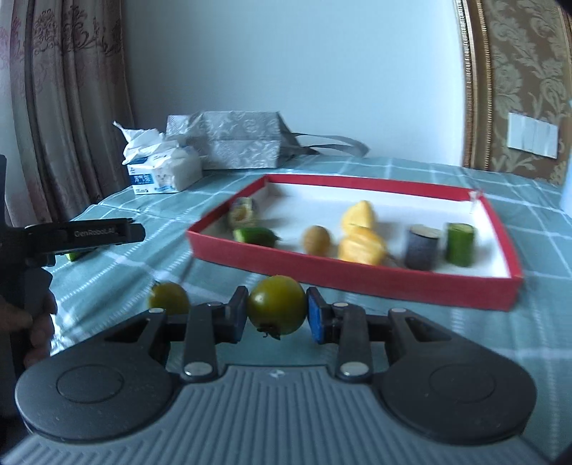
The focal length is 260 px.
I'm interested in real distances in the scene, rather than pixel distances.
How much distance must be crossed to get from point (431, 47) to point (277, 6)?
0.457 meters

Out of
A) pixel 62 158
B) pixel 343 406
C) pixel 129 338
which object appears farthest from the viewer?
pixel 62 158

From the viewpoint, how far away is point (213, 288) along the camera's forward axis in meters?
0.232

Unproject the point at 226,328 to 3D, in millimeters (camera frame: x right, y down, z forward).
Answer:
(-17, 36, 88)

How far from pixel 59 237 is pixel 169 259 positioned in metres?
0.150

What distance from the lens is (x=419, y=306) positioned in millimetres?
178

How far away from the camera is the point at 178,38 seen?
0.761 meters

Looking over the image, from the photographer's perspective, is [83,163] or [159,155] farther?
[83,163]

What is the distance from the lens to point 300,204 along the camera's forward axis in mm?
365

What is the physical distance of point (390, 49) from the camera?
542mm

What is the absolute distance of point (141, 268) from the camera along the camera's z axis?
26.5cm

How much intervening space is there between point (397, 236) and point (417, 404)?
249 mm

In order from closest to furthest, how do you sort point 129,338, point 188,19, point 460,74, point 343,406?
1. point 343,406
2. point 129,338
3. point 460,74
4. point 188,19

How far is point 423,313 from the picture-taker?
172 mm

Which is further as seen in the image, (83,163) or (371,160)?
(83,163)

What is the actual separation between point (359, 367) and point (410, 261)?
7.35 inches

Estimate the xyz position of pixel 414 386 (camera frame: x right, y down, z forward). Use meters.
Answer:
(0.031, 0.035, 0.046)

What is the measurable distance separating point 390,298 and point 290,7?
2.647 ft

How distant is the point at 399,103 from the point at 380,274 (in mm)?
619

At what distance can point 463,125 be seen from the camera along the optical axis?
48.3cm

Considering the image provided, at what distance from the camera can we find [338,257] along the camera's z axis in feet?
0.806

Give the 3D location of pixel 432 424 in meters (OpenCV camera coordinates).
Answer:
(0.030, 0.038, 0.034)

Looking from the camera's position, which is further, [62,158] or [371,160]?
[62,158]
